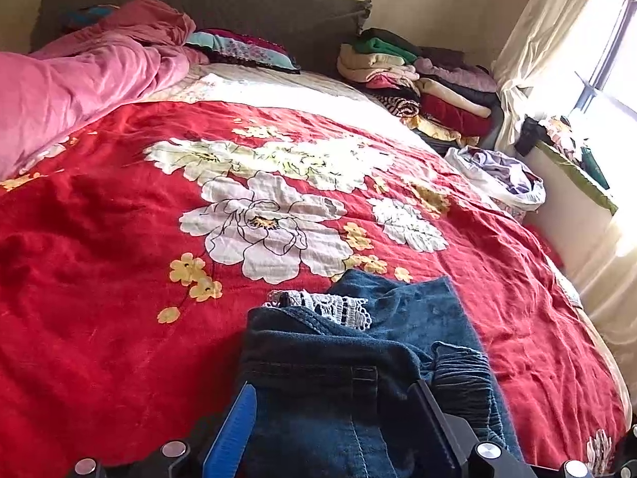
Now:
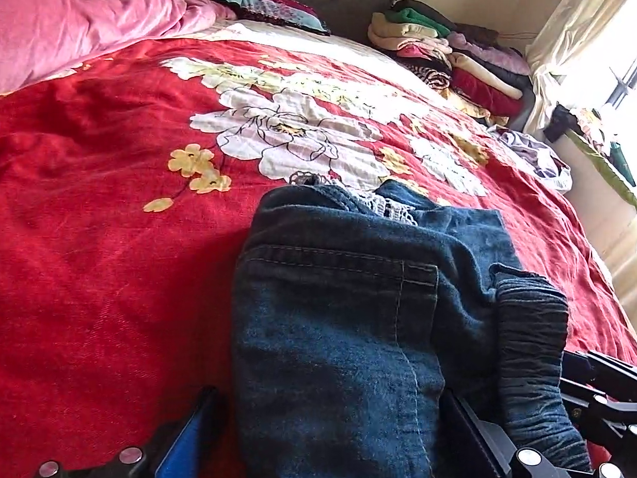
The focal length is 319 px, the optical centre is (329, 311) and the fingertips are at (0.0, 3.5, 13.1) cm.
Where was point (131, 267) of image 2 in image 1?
[159, 374]
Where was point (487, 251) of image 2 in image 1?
[435, 319]
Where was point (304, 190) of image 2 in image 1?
[278, 313]
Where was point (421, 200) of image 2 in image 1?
[377, 281]
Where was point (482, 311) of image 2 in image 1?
[422, 391]
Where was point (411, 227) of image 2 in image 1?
[359, 335]
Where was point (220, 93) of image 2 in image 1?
[201, 186]
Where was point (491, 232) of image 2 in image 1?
[438, 300]
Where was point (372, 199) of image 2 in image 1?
[332, 302]
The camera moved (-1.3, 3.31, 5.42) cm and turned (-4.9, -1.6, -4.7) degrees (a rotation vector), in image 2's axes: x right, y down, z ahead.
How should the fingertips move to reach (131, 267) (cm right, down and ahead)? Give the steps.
Match in image 1: (159, 374)
Lens distortion: too large to triangulate
Depth ≈ 11.5 cm
Right of the camera ≈ -8.3 cm
Down from the camera ≈ -1.9 cm
From the fingertips = (right, down, depth) - fingertips = (-8.3, -1.9, 11.5) - (0.0, 3.5, 13.1) = (-8.3, -5.4, -1.6) cm
Would the fingertips close on that exact spot? no
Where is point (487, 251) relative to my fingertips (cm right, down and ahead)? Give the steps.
Match in image 1: (435, 319)
Lens distortion: too large to triangulate
Depth ≈ 18.9 cm
Right of the camera ≈ 10.4 cm
Down from the camera ≈ -3.9 cm
From the fingertips = (right, down, depth) - fingertips = (10.4, -3.9, 18.9) - (0.0, 3.5, 13.1) = (10.4, -7.4, 5.8) cm
Would the fingertips close on that exact spot? no
